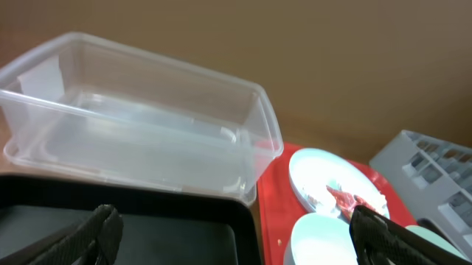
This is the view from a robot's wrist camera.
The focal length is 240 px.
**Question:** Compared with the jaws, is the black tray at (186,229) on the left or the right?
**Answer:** Left

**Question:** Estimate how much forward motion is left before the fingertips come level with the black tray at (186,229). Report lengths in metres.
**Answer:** 0.130m

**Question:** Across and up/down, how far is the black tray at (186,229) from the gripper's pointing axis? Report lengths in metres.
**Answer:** Left 0.058m, down 0.151m

